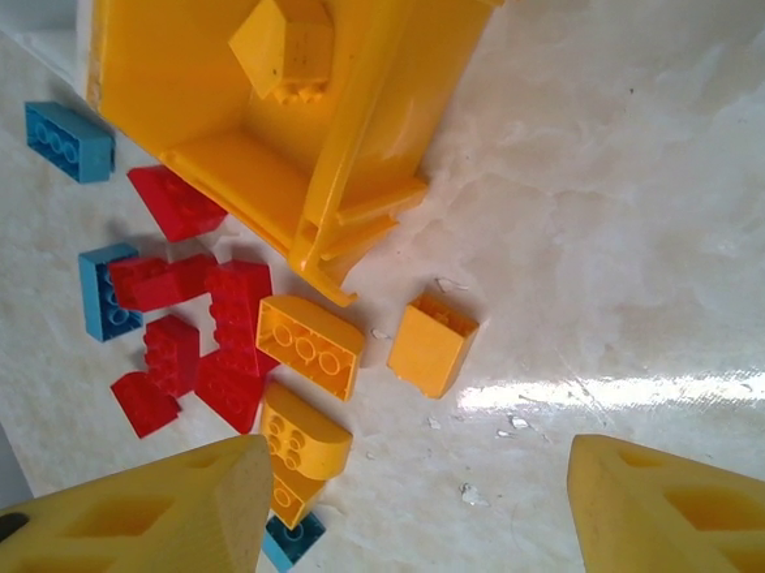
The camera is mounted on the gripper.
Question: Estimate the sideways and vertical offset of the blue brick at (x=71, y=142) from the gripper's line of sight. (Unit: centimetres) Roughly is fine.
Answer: 22 left, 0 up

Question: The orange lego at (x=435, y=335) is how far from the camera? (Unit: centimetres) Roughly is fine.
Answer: 23

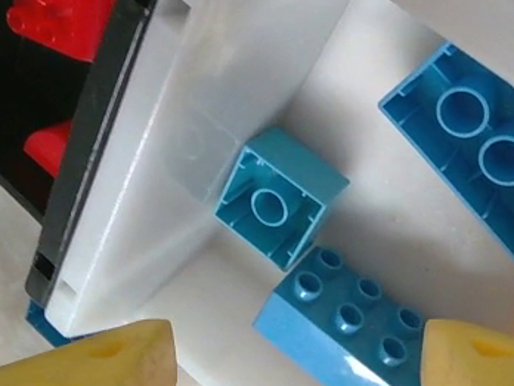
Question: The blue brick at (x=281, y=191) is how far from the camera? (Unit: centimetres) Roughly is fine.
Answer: 18

